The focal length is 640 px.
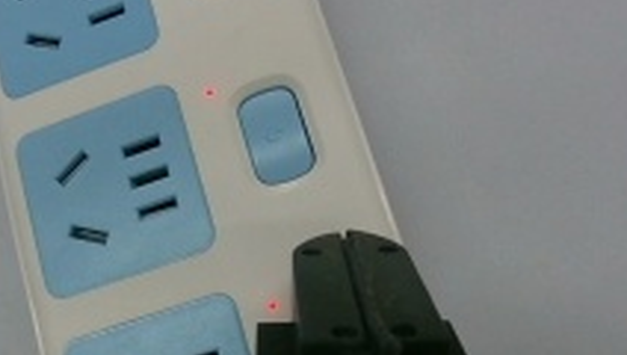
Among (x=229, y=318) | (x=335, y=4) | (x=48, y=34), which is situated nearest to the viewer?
(x=229, y=318)

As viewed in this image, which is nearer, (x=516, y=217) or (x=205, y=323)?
(x=205, y=323)

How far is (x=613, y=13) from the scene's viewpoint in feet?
0.484

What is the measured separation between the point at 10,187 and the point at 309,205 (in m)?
0.060

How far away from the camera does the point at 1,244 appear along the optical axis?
153 millimetres

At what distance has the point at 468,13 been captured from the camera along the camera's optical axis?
15.2 centimetres

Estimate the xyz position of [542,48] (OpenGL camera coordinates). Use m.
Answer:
(0.051, 0.028, -0.147)

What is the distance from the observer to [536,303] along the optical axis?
0.133 m

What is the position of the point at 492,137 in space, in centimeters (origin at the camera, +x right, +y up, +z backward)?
(3.9, 0.8, -14.4)

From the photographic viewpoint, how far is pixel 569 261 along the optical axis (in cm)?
13.4

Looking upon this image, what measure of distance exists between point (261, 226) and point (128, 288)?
27 mm

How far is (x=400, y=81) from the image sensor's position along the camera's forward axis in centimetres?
15.0

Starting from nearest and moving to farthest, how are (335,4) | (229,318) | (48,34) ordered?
(229,318)
(48,34)
(335,4)

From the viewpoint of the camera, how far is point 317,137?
0.390ft

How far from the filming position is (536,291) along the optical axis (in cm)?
13.3

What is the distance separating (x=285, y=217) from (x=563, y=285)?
0.202 ft

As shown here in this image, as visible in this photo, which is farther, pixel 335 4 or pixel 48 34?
pixel 335 4

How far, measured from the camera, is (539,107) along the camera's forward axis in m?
0.144

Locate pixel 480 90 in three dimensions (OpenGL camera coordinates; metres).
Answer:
(0.037, 0.019, -0.147)

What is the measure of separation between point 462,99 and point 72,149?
0.276 ft

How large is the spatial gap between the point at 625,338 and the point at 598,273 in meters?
0.014

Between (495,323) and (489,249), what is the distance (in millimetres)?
16

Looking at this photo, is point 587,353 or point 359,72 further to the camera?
point 359,72
